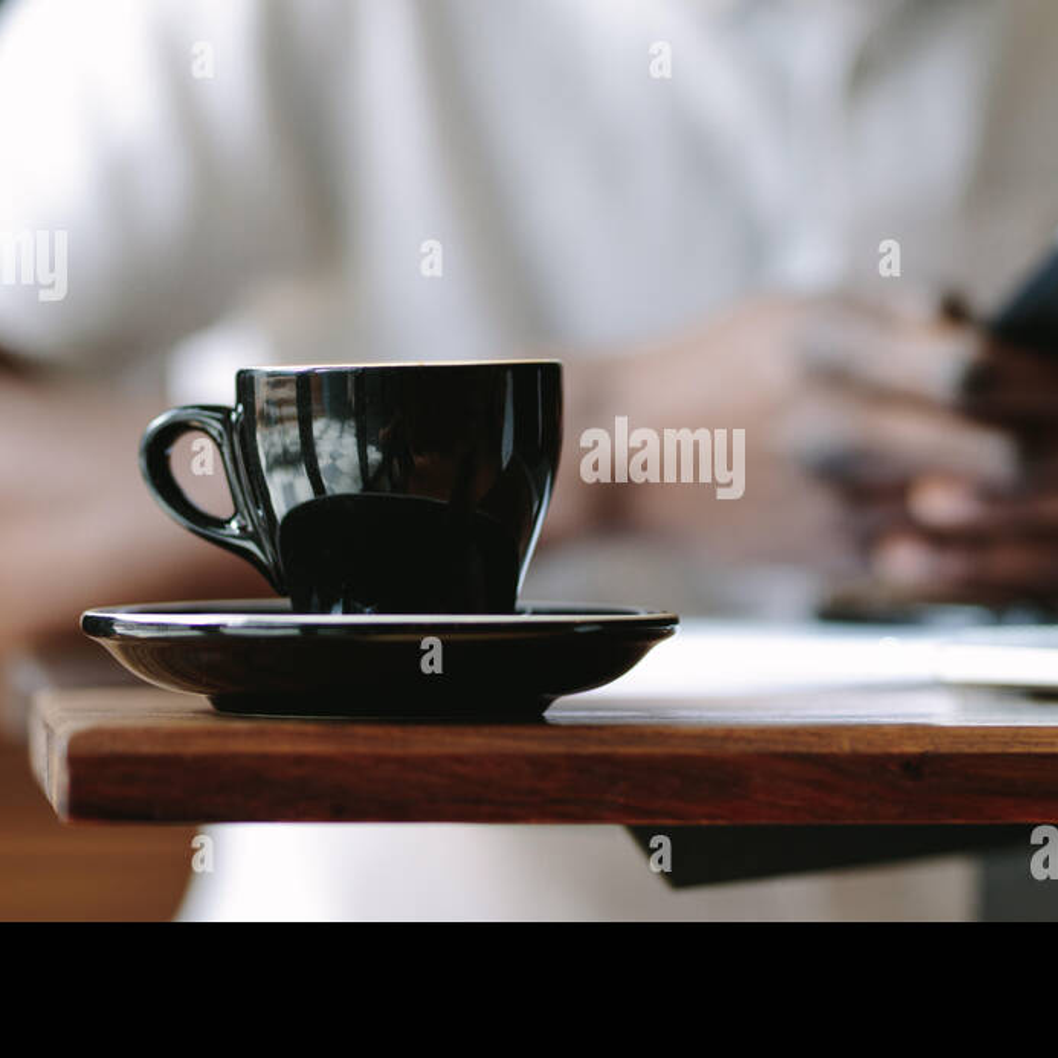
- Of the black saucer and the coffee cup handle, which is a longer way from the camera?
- My answer is the coffee cup handle.
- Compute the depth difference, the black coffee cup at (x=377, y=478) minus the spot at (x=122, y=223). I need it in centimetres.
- Close to -63.6 centimetres.
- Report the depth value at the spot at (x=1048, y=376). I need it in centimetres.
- Depth: 99.7 centimetres.
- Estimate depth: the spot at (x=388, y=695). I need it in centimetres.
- It's roughly 54.6 centimetres from the lens.
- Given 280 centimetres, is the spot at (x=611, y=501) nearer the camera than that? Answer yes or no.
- yes
